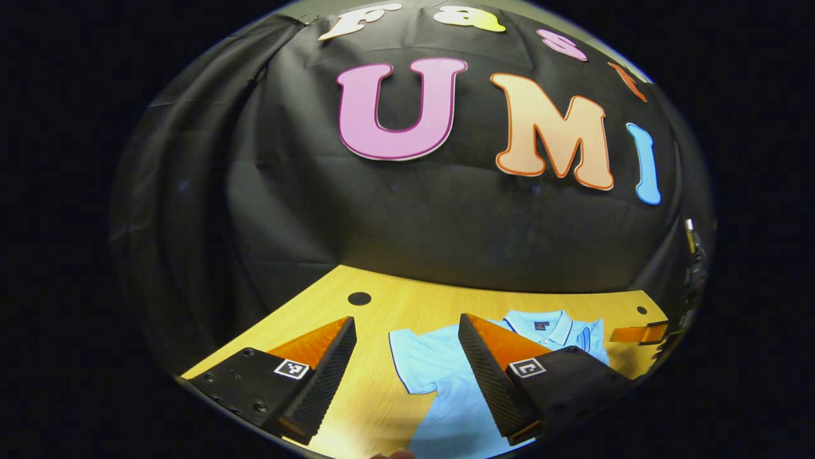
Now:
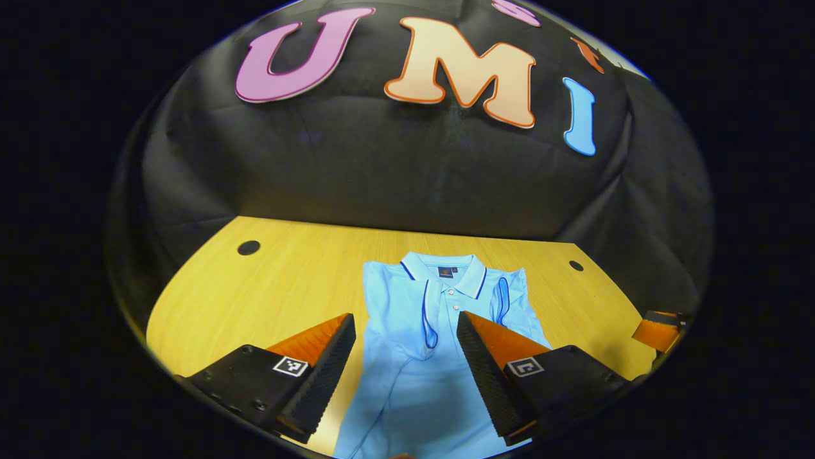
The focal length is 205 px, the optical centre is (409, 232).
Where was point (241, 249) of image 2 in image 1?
[351, 299]
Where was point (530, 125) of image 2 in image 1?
[610, 186]
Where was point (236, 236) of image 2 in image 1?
[343, 286]
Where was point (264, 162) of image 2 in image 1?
[378, 219]
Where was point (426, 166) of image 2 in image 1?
[530, 232]
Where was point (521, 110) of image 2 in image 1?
[603, 172]
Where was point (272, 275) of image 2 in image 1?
[388, 327]
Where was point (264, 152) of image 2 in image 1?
[379, 210]
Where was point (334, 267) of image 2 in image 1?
[448, 323]
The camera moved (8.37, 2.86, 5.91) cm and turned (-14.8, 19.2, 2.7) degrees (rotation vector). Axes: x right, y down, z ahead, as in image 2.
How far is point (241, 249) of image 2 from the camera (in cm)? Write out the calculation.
Same point in image 1: (351, 299)
Lens distortion: too large to triangulate
Estimated depth ≈ 31.4 cm
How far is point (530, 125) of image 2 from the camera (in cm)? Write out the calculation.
Same point in image 1: (610, 186)
Lens distortion: too large to triangulate
Estimated depth ≈ 32.4 cm
